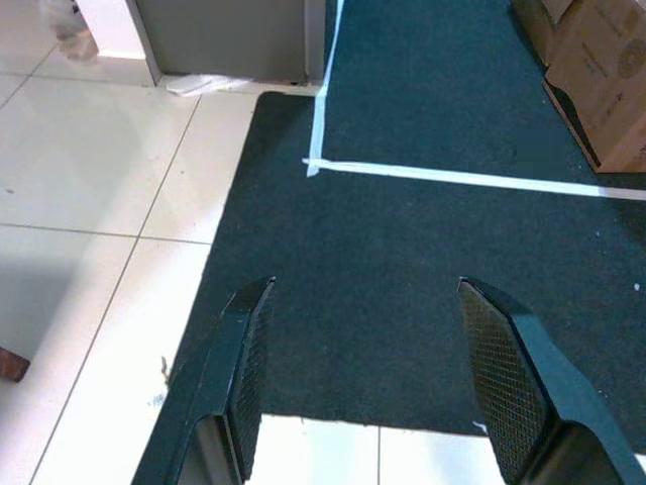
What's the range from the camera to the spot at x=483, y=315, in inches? 3.7 inches
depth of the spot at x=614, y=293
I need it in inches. 33.3 inches
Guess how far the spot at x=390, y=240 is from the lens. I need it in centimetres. 90.8 centimetres
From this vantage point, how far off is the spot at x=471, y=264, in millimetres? 878 millimetres
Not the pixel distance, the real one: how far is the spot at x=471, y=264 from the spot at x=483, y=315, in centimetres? 83.4 centimetres
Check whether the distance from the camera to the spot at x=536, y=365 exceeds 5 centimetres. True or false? True
